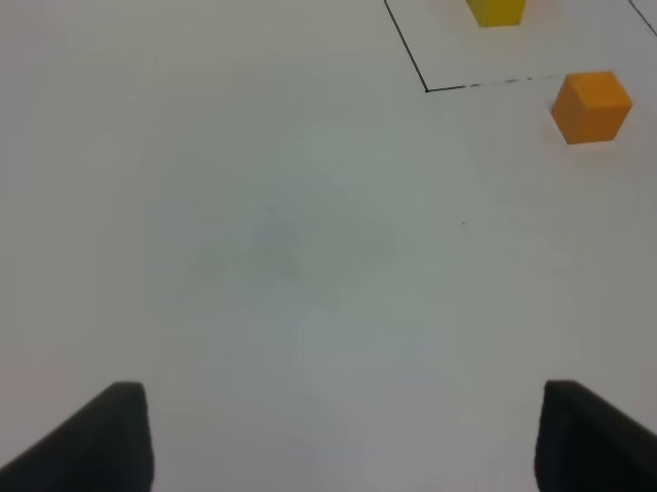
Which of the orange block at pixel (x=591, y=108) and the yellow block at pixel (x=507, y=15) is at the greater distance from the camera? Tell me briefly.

That would be the yellow block.

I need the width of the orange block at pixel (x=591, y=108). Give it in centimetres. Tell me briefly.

Maybe 5.9 cm.

